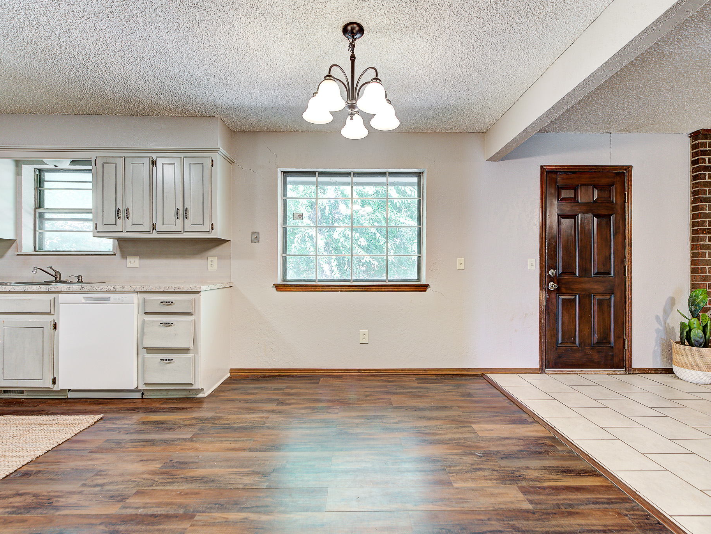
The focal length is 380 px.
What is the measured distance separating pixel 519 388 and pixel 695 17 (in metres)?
2.58

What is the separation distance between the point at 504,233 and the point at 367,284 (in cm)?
138

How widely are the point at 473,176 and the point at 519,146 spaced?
526mm

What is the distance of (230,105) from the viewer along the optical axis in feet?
9.84

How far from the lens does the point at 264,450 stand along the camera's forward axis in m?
2.07

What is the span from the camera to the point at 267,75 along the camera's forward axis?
2531 mm

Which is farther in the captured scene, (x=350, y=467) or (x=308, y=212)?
(x=308, y=212)

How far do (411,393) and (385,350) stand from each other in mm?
628

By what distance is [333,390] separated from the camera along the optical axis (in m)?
3.10

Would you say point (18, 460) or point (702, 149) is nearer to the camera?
point (18, 460)

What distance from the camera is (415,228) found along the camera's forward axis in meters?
3.71

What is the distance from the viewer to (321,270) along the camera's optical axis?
370 centimetres

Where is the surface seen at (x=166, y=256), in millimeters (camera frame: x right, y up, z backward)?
(-1739, 98, -3488)

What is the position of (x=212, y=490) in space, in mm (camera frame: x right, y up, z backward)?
(-644, -1002, -1704)

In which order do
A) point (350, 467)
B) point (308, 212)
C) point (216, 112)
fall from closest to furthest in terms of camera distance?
point (350, 467)
point (216, 112)
point (308, 212)

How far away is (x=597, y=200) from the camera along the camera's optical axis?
3.62 metres

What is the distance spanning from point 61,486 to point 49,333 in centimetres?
152

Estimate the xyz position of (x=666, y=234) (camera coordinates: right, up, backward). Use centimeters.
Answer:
(293, 31, -361)

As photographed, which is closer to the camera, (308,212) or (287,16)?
(287,16)

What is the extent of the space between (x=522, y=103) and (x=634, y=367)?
106 inches

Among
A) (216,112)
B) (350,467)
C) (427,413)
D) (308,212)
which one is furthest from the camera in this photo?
(308,212)

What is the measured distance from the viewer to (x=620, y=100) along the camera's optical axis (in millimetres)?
2872

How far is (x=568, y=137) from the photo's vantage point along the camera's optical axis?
142 inches
